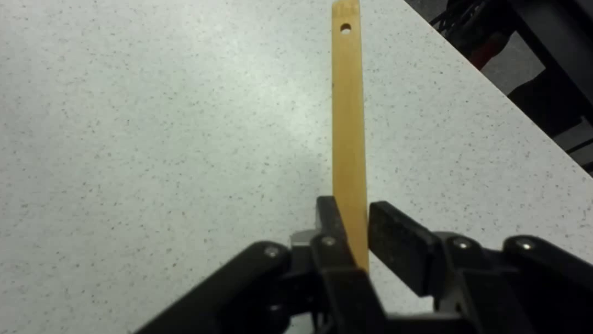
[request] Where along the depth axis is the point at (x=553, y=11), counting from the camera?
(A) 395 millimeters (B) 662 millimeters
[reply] A
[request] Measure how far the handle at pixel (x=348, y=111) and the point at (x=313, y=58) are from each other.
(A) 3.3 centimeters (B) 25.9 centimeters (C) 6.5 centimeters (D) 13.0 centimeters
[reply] D
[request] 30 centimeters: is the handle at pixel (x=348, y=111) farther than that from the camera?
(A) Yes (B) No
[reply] B
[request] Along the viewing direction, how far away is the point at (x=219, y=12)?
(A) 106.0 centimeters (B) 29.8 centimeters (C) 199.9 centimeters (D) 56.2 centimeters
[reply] B
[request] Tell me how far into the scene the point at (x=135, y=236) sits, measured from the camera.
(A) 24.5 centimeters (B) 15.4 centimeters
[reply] A
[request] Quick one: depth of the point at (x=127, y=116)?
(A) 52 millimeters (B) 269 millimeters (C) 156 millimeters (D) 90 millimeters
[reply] B
